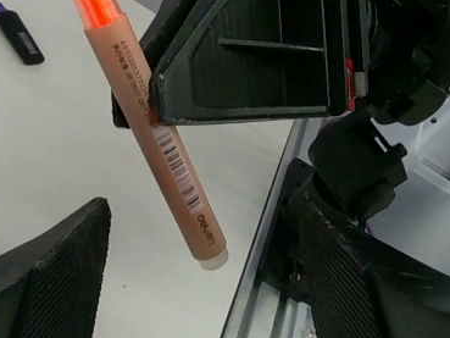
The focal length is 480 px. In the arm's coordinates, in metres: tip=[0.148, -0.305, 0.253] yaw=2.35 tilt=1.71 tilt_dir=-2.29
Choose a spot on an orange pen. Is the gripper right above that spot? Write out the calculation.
Orange pen: pixel (140, 97)
Where the gripper would land: below the image
Gap right in the image ≈ -0.031 m
Gap up in the image ≈ -0.002 m
Image right, in the arm's axes = (cos(yaw), sin(yaw)) = (cos(2.35), sin(2.35)) = (-0.703, 0.711)
Image up, in the arm's axes = (-sin(yaw), cos(yaw)) = (-0.711, -0.703)
Move = gap right × image right + gap up × image up = -0.031 × (-0.703, 0.711) + (-0.002) × (-0.711, -0.703) = (0.023, -0.021) m
Target = tip + move = (0.148, -0.305) + (0.023, -0.021) = (0.171, -0.326) m
Distance to move = √(0.023² + (-0.021)²) = 0.031 m
Lined up (within 0.02 m)? 0.031 ≥ 0.02, so no
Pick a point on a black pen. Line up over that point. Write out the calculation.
Black pen: pixel (18, 33)
Where the gripper would land: below the image
Gap right in the image ≈ -0.126 m
Gap up in the image ≈ 0.373 m
Image right, in the arm's axes = (cos(yaw), sin(yaw)) = (cos(2.35), sin(2.35)) = (-0.703, 0.711)
Image up, in the arm's axes = (-sin(yaw), cos(yaw)) = (-0.711, -0.703)
Move = gap right × image right + gap up × image up = -0.126 × (-0.703, 0.711) + 0.373 × (-0.711, -0.703) = (-0.177, -0.352) m
Target = tip + move = (0.148, -0.305) + (-0.177, -0.352) = (-0.029, -0.657) m
Distance to move = √((-0.177)² + (-0.352)²) = 0.394 m
Lined up already (within 0.02 m)? 0.394 ≥ 0.02, so no
